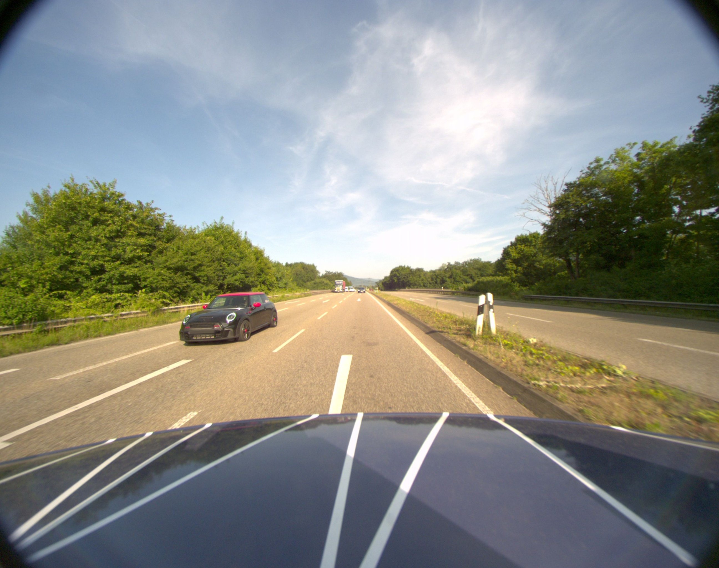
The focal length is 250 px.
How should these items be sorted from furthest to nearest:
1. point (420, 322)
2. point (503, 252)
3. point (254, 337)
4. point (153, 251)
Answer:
point (503, 252)
point (153, 251)
point (420, 322)
point (254, 337)

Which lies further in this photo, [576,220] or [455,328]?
[576,220]

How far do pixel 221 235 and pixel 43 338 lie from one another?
17352 millimetres

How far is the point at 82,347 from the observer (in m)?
8.22

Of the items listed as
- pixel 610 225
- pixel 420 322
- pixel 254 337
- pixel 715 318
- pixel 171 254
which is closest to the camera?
pixel 254 337

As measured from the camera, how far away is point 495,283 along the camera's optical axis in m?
35.8

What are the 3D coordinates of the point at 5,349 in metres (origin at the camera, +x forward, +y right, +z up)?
(6.87, -9.69, -1.70)

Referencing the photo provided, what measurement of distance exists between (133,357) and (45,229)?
12.3 m

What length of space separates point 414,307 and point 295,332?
8.05 meters

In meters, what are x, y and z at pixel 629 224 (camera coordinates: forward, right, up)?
(19.63, 20.86, 4.81)

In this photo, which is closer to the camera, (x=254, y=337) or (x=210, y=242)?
(x=254, y=337)

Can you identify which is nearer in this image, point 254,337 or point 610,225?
point 254,337

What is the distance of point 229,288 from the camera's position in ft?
85.4

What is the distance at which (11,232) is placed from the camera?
11807mm

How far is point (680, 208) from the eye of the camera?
60.5 feet

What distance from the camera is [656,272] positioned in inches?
672

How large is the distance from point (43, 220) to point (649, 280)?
34657 mm

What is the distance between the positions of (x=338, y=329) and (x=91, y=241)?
577 inches

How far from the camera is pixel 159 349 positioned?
24.6 ft

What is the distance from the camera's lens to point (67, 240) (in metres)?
12.9

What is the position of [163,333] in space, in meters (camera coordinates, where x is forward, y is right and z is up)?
(10.34, -8.08, -1.90)

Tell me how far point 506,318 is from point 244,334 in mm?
10737

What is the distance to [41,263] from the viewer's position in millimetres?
12030
